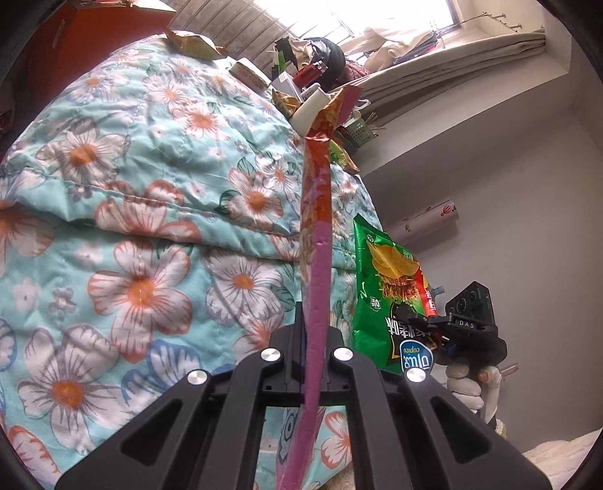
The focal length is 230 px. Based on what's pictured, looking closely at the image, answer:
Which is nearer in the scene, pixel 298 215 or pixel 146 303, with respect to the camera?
pixel 146 303

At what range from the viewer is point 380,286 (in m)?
0.277

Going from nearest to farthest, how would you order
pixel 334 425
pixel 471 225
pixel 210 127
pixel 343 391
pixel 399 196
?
pixel 343 391
pixel 334 425
pixel 210 127
pixel 471 225
pixel 399 196

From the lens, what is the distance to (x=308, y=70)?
0.915m

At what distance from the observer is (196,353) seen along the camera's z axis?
0.386 ft

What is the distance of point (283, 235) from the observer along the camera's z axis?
22.0 centimetres

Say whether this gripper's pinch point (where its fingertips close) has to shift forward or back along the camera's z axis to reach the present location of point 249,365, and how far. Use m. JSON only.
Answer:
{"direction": "back", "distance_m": 0.058}

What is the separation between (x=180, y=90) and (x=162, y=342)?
0.238 m

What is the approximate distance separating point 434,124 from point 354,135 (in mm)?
539

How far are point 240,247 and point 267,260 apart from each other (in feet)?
0.107

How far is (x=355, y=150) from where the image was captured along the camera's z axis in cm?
128.9

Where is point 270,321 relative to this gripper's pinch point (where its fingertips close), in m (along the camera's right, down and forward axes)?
(-0.023, 0.016, 0.039)

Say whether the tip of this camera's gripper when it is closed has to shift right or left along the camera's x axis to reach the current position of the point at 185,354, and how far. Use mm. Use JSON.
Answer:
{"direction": "left", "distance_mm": 66}

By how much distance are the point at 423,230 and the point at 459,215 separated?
0.370m

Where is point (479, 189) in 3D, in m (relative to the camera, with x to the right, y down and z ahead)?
(1.395, -0.511, 1.366)

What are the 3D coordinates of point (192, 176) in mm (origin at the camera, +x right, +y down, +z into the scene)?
(-85, -61, 159)

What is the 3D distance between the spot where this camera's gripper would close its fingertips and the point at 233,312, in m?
0.050

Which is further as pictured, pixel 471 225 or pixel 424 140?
pixel 471 225

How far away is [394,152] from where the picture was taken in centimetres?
127.6

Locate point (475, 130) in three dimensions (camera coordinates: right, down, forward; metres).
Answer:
(1.143, -0.816, 1.038)

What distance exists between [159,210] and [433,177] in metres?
1.885

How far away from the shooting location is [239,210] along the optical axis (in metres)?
0.181

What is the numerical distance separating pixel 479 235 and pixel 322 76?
5.173 ft

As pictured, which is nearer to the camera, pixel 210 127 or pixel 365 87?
pixel 210 127

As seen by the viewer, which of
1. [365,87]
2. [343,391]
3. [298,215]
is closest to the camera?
[343,391]

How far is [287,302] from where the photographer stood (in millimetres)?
196

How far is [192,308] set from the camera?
12.8cm
